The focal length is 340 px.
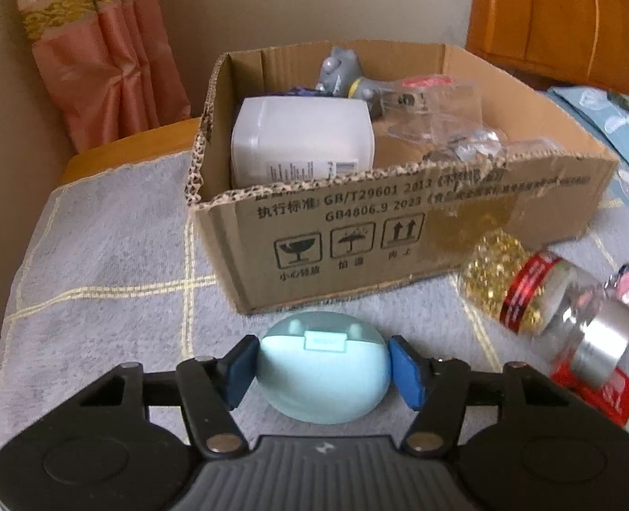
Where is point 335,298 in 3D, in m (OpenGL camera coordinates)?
(0.011, -0.023, -0.178)

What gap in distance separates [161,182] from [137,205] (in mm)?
29

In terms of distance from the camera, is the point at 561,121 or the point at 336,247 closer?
the point at 336,247

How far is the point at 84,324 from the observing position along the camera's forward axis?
0.550ft

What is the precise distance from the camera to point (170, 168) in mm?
265

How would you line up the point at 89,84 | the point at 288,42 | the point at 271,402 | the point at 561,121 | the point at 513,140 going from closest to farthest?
the point at 271,402
the point at 561,121
the point at 513,140
the point at 89,84
the point at 288,42

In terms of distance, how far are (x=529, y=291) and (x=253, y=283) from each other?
12.5 cm

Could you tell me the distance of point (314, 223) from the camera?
0.444 ft

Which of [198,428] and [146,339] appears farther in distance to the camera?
[146,339]

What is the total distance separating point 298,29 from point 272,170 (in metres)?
0.71

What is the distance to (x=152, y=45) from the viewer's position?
1.622ft

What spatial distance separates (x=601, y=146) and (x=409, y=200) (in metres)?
0.16

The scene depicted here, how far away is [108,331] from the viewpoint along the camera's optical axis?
0.545ft

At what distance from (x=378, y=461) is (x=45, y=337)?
21.1cm

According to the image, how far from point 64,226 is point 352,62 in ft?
0.93

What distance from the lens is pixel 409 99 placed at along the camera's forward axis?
9.39 inches

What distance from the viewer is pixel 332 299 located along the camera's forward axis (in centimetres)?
17.8

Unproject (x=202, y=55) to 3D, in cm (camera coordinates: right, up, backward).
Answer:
(-28.0, 49.6, -70.8)

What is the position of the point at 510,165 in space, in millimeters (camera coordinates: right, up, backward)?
(89, 42, -133)

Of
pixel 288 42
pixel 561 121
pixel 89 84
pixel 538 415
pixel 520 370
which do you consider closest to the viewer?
pixel 538 415

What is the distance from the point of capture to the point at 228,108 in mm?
253

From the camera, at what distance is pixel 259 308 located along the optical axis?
0.17 metres
